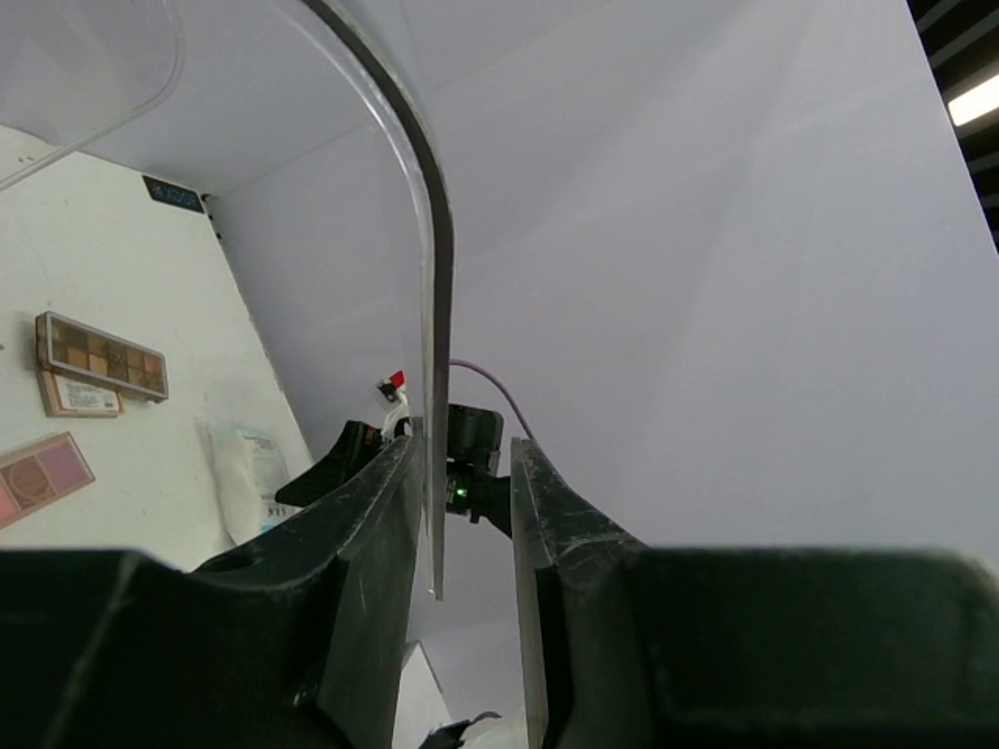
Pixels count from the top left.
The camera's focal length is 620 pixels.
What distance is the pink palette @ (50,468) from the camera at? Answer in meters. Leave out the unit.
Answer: 0.48
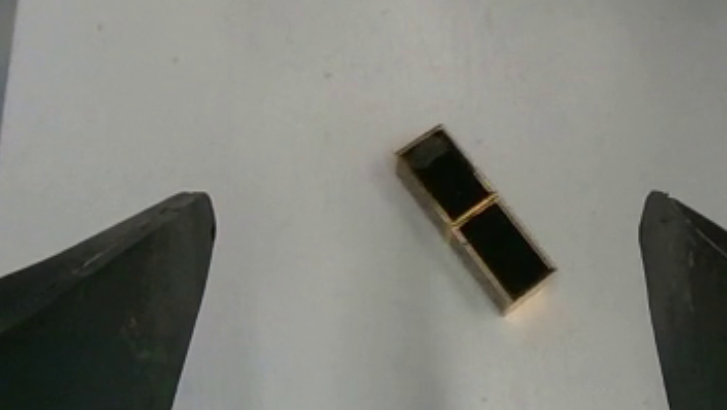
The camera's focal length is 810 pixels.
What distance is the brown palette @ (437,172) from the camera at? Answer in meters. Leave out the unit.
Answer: 0.32
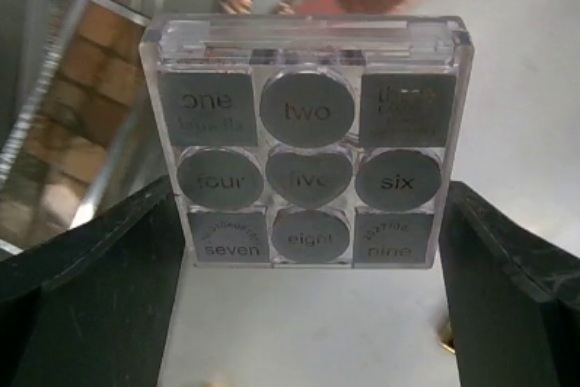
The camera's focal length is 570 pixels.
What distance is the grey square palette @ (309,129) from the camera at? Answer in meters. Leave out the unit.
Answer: 0.11
